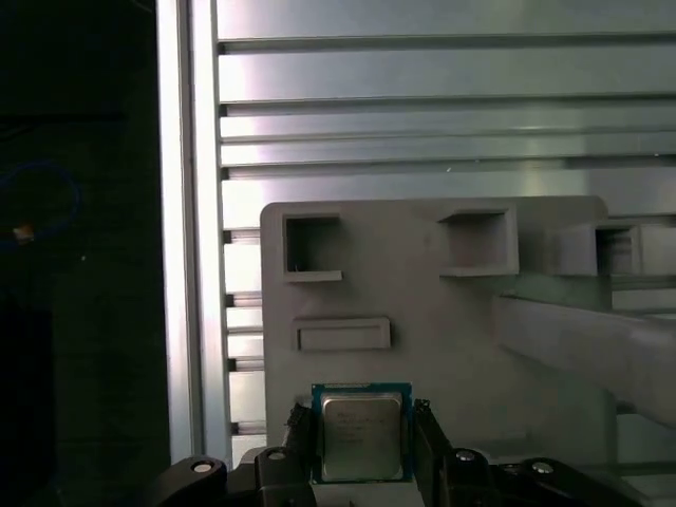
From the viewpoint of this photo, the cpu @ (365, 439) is 0.148 meters away.
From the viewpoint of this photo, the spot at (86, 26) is 1.108 meters away.
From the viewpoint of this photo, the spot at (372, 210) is 0.257 meters away.
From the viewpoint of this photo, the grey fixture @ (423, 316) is 0.256 meters away.
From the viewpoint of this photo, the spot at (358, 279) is 0.256 meters away.
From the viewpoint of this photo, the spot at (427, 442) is 0.125 meters away.
